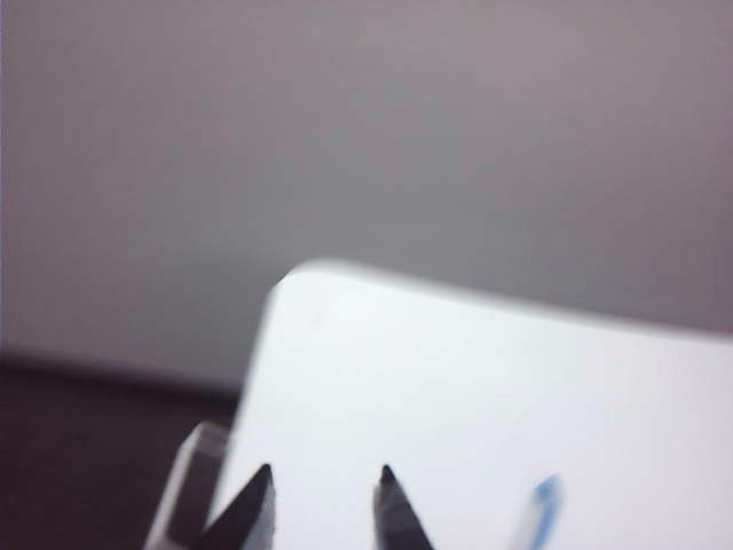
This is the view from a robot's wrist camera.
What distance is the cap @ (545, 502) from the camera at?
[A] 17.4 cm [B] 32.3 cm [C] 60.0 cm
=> B
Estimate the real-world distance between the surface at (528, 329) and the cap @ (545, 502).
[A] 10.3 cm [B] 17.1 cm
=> B
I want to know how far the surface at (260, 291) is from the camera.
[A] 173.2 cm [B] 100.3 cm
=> B
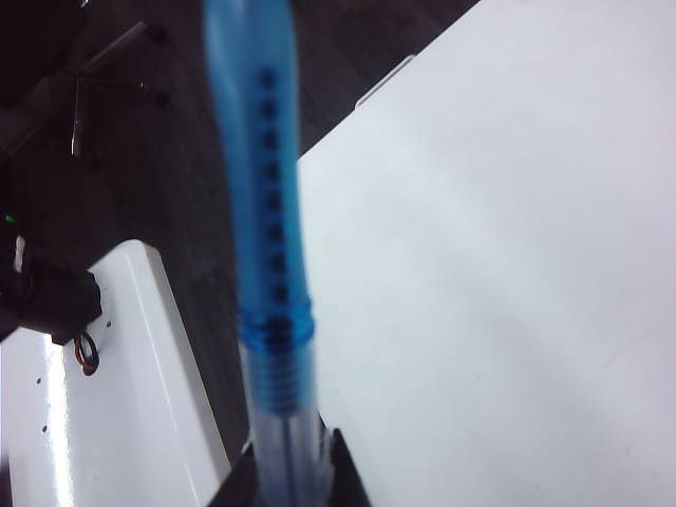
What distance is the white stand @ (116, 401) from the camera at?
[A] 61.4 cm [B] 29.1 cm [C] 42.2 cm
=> C
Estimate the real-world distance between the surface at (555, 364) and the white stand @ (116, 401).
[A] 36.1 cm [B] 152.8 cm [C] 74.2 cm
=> A
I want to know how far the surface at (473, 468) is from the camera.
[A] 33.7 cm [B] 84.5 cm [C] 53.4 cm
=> A
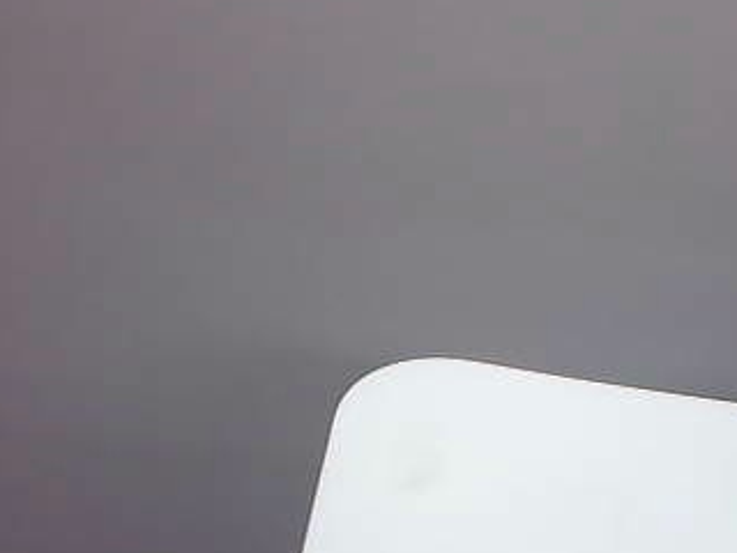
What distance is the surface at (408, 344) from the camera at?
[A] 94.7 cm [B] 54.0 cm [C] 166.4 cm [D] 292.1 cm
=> A
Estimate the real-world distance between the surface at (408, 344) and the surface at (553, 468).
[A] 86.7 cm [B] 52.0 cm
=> B
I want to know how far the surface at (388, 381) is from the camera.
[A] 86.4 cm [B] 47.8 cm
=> B
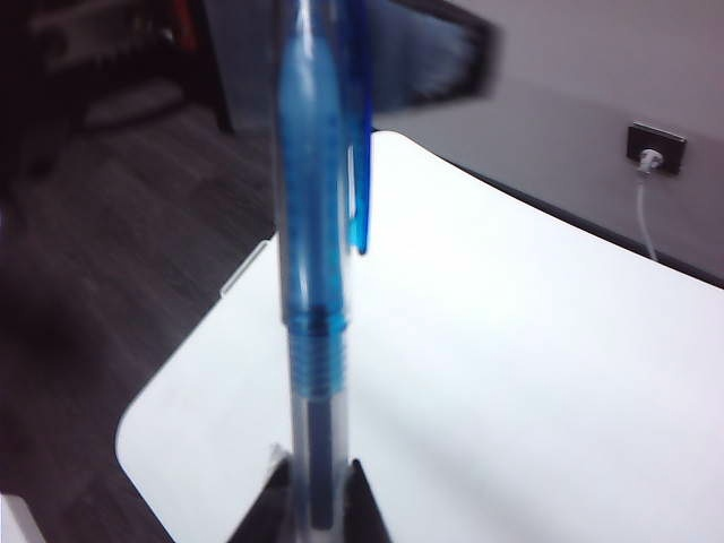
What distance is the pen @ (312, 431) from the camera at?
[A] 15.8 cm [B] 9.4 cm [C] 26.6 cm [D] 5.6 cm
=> B
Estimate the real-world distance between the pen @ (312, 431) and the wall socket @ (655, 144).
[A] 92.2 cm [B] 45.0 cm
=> A
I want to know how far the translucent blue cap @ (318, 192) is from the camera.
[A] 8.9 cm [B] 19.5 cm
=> A
